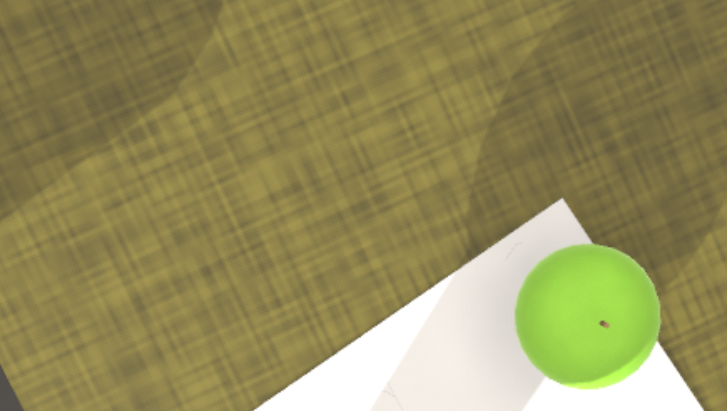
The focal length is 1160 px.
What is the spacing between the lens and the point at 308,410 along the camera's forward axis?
594 mm

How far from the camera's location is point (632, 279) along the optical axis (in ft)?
1.77

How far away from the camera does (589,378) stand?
540 millimetres

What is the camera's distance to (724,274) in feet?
1.97

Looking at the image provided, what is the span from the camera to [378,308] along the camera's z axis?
59.7 cm

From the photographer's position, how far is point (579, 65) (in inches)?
23.55
